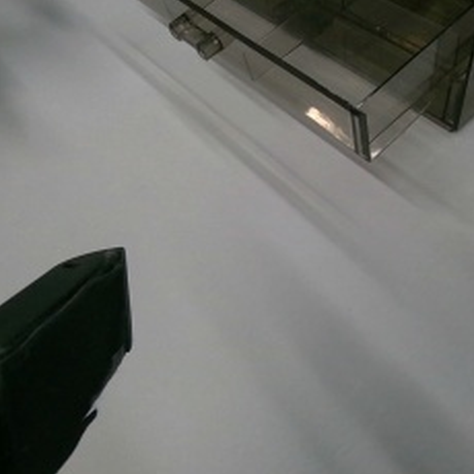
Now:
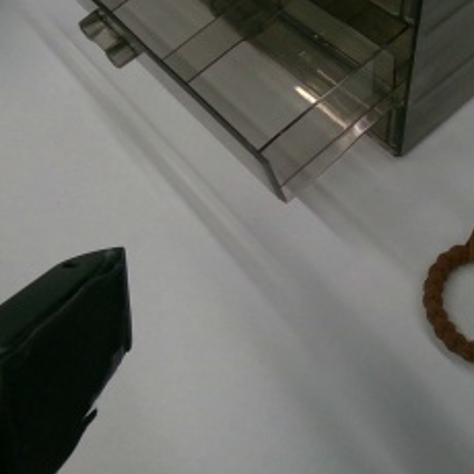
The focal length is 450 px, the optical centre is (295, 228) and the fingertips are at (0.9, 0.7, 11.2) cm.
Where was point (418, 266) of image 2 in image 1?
out of view
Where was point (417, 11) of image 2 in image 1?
out of view
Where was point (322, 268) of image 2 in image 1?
[396, 227]
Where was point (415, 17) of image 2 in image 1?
out of view
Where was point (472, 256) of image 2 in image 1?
out of view
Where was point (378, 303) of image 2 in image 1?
[451, 253]
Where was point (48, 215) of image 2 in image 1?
[133, 197]
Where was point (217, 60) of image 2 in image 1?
[290, 52]
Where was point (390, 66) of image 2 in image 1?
[453, 44]
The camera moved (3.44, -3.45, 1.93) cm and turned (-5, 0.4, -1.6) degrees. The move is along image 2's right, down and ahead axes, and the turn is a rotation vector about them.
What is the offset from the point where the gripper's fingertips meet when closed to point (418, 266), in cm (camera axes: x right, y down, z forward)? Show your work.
Match in image 1: out of view, so can't triangulate
Depth ≈ 18.6 cm
Right of the camera = (x − centre x) × depth ÷ focal length = (418 − 295) × 18.6 ÷ 450 = 5.1 cm
Down from the camera = (y − centre y) × depth ÷ focal length = (266 − 228) × 18.6 ÷ 450 = 1.6 cm
Offset = (right, down, depth) − fingertips = (5.1, 1.6, 18.6) − (0.9, 0.7, 11.2) = (4.2, 0.9, 7.4) cm
Between the fingers? no
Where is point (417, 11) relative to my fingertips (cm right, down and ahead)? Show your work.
Match in image 1: out of view, so can't triangulate
Depth ≈ 14.1 cm
Right of the camera = (x − centre x) × depth ÷ focal length = (417 − 295) × 14.1 ÷ 450 = 3.8 cm
Down from the camera = (y − centre y) × depth ÷ focal length = (11 − 228) × 14.1 ÷ 450 = -6.8 cm
Offset = (right, down, depth) − fingertips = (3.8, -6.8, 14.1) − (0.9, 0.7, 11.2) = (2.9, -7.5, 2.9) cm
Between the fingers? no
